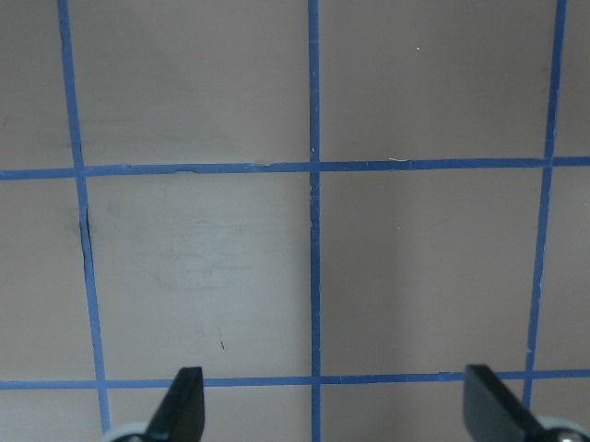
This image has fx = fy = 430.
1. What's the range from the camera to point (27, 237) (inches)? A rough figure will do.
18
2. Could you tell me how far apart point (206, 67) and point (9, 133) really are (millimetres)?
212
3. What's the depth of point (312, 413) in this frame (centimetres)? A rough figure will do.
49
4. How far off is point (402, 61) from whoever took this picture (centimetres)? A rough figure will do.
42
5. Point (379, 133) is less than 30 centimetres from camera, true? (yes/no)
no
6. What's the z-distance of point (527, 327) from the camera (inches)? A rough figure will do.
19
